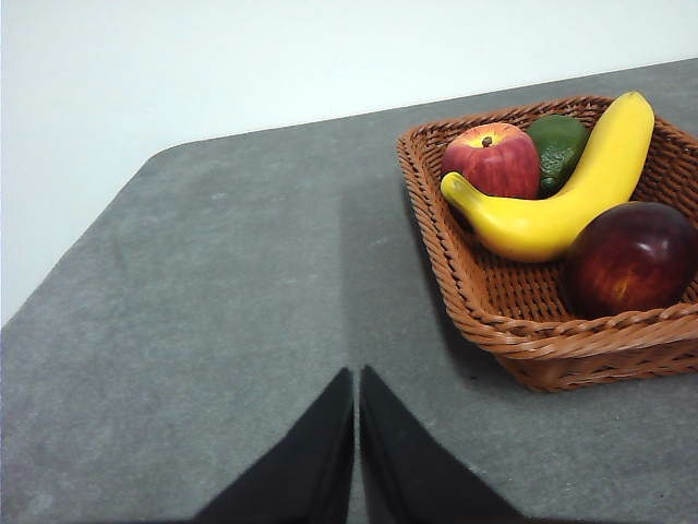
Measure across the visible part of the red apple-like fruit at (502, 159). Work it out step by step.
Physical size ~ 6.4 cm
Edge pixels: (444, 154), (539, 163)
Apparent size = sqrt((539 - 444)**2 + (163 - 154)**2) = 95 px
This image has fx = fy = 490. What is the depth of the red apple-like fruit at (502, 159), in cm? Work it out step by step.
Depth = focal length * physical size / apparent size = 490 * 6.4 / 95 = 33.0 cm
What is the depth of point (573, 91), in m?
0.644
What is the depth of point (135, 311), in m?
0.371
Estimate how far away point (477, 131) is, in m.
0.366
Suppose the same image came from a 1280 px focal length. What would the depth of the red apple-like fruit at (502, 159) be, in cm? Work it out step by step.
Depth = focal length * physical size / apparent size = 1280 * 6.4 / 95 = 86.2 cm
